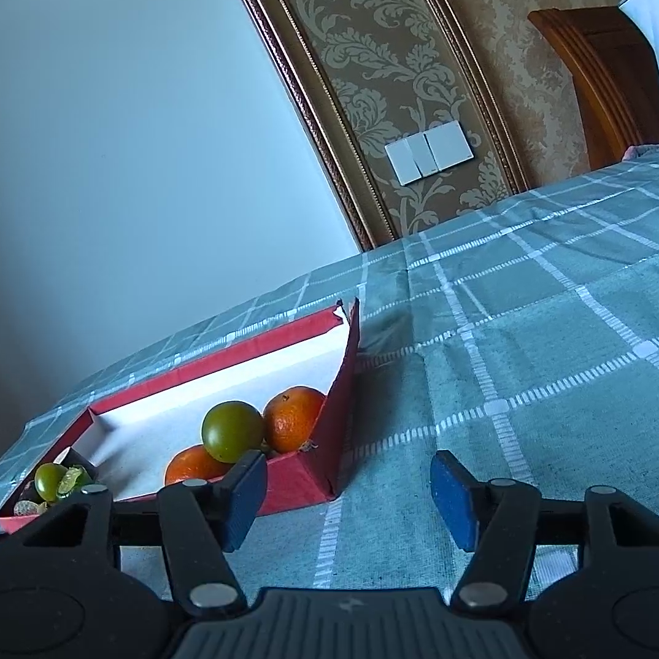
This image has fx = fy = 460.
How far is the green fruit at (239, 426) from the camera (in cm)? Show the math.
True size ≈ 3.7 cm
Edges: (203, 446), (261, 414)
Size in pixels = sqrt((261 - 203)^2 + (446 - 414)^2) = 66 px
Depth = focal length * true size / size in pixels = 460 * 3.7 / 66 = 25.8 cm
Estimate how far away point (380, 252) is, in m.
0.642
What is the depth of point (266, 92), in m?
0.825
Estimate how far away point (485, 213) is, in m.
0.601
